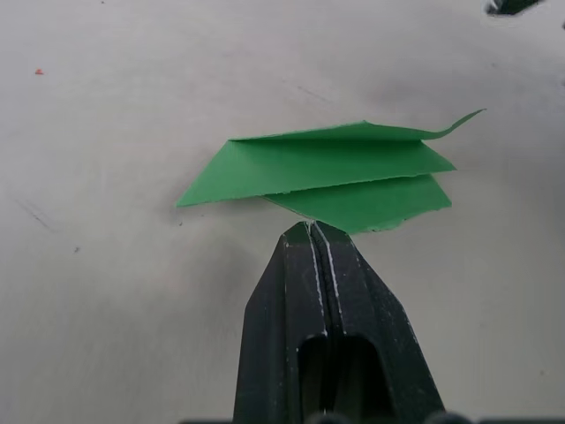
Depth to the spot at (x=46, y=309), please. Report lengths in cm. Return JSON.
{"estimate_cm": 11.2}
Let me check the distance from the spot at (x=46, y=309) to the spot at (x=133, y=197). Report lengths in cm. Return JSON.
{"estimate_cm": 5.2}
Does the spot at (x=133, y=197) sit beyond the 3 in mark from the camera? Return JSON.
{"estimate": true}
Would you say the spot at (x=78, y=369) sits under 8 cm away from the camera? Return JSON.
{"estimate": false}
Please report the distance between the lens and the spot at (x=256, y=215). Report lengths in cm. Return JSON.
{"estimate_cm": 14.8}
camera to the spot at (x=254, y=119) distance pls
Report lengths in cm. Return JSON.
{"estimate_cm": 19.0}
